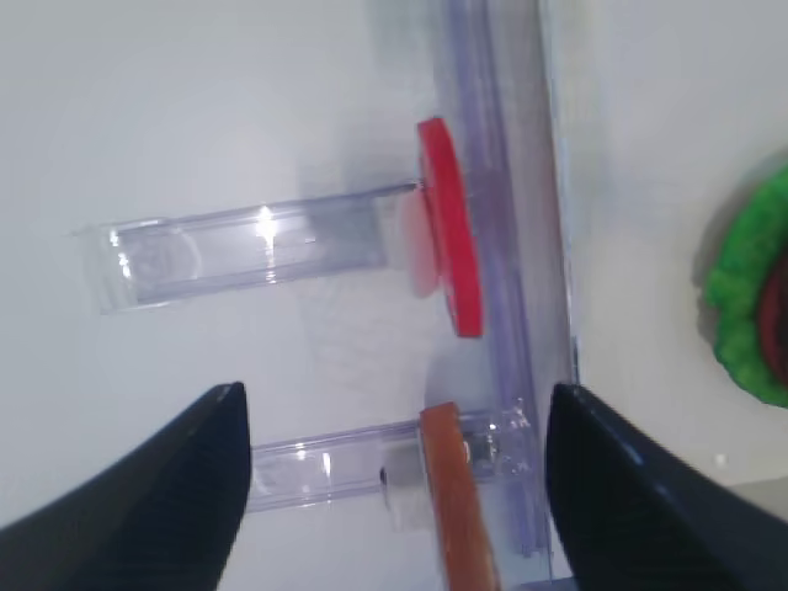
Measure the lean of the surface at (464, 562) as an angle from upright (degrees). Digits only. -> 64
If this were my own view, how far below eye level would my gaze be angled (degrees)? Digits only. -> 72
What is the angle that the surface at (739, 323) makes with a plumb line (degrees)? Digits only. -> 87
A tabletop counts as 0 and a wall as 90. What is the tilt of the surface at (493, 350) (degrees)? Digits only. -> 0
